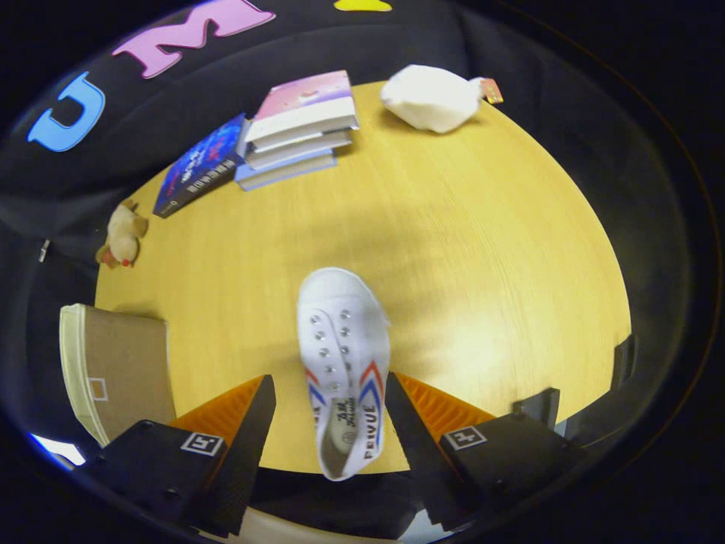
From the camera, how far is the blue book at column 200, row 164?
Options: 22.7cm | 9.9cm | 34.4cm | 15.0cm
34.4cm
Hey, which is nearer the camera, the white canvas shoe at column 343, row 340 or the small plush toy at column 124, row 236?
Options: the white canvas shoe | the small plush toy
the white canvas shoe
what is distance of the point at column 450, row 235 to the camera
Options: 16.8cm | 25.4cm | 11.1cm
25.4cm
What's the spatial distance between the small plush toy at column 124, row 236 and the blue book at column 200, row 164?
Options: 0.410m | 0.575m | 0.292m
0.292m
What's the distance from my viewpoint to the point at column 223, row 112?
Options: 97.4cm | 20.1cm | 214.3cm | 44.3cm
44.3cm
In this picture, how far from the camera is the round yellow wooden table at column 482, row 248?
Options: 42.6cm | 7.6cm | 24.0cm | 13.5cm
24.0cm
